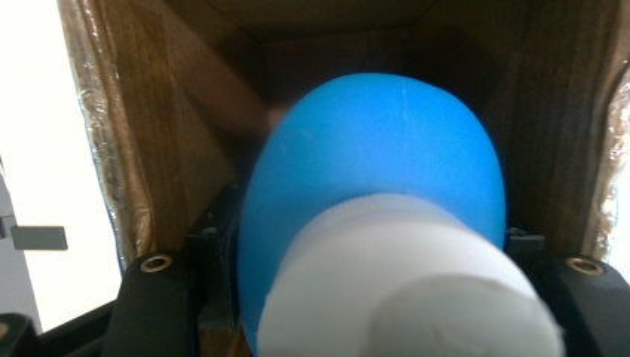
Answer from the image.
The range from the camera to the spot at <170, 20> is 8.4 cm.
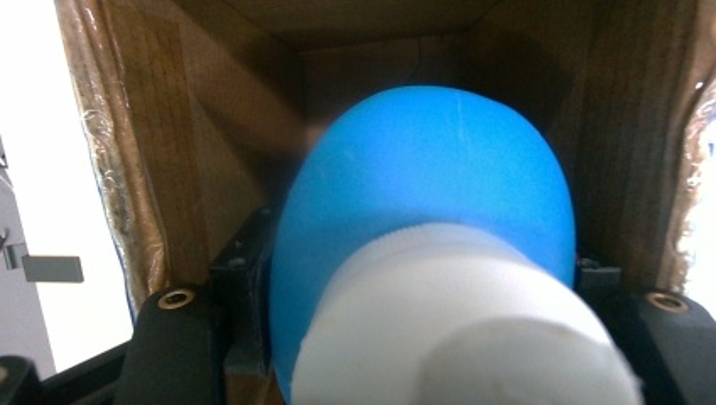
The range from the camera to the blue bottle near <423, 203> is 6.7 cm.
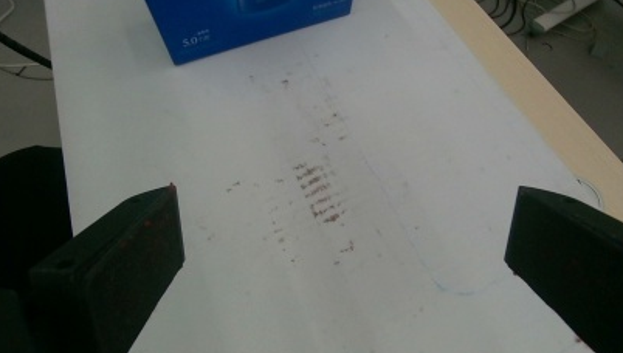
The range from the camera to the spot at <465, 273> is 31.9 cm.
